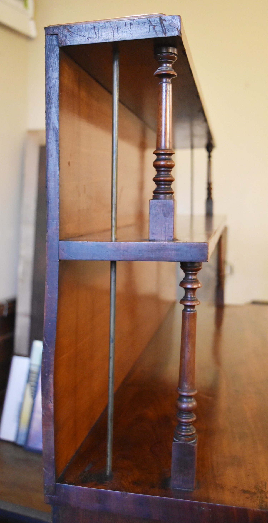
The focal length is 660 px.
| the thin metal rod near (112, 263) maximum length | 0.46 metres |
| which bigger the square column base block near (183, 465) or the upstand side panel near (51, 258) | the upstand side panel |
